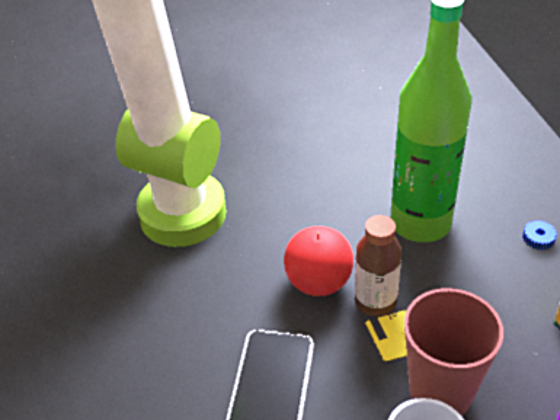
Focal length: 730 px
Operator: How far is the gear at (x=538, y=236) from the phone at (x=268, y=400) (inches)? Format: JSON
Robot: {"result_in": 14.9}
Operator: Of the phone at (x=268, y=400) and the gear at (x=538, y=236), is the latter farther from the camera? Format: JSON
Robot: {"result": true}
Operator: which of pixel (x=349, y=233) and the bottle at (x=377, y=268) does the camera see from farther away
Format: JSON
Robot: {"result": "pixel (x=349, y=233)"}
